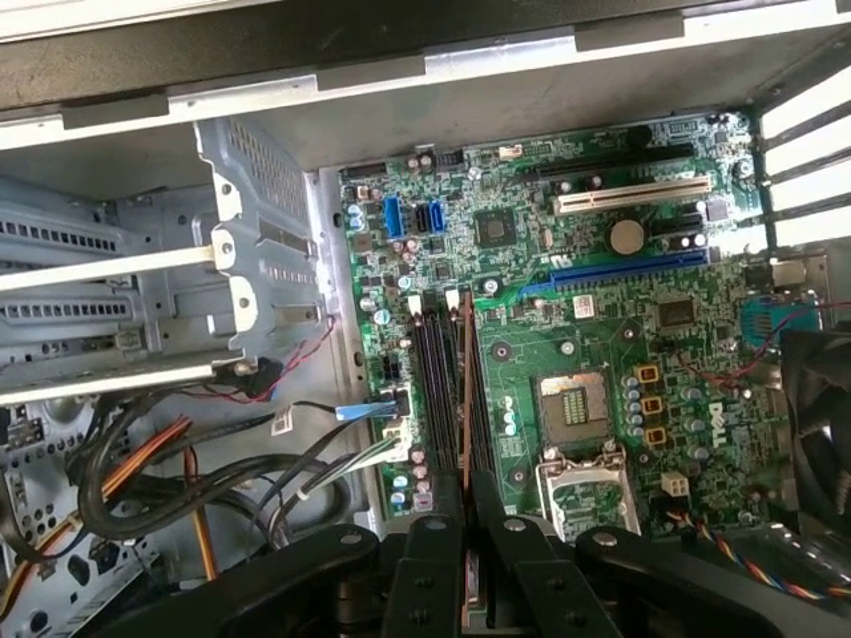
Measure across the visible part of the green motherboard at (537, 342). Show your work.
Actual size ≈ 23.5 cm
Edge pixels: (365, 363), (781, 313)
Apparent size = √((781 − 365)² + (363 − 313)²) = 419 px
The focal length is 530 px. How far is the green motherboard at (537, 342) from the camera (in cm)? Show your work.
Distance = focal length × actual size ÷ apparent size = 530 × 23.5 ÷ 419 = 29.7 cm
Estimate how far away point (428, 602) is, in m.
0.082
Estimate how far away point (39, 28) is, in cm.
14.7
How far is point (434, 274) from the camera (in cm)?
30.6
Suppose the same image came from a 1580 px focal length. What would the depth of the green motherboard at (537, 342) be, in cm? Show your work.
Distance = focal length × actual size ÷ apparent size = 1580 × 23.5 ÷ 419 = 88.6 cm
